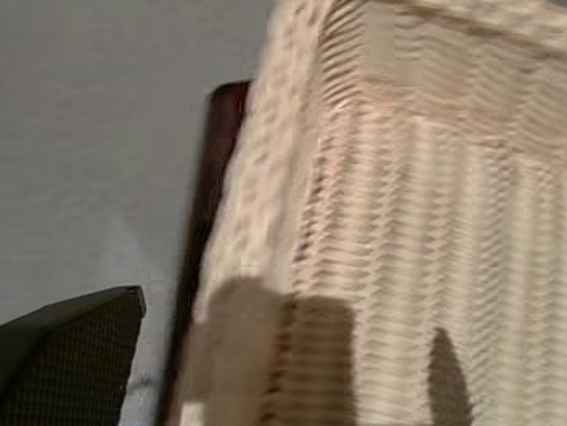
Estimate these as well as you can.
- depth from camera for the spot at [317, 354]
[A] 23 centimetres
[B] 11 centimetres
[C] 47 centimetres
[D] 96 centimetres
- A
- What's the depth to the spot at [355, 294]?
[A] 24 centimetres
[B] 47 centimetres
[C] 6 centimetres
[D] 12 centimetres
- A
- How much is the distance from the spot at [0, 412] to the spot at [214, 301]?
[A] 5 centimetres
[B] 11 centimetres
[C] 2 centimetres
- B
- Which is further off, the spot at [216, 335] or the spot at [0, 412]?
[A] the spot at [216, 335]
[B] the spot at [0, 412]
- A
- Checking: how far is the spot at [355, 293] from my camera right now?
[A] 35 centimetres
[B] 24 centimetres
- B
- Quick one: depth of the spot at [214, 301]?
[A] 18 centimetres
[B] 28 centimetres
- A
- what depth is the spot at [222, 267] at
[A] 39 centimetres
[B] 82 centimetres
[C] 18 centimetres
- C
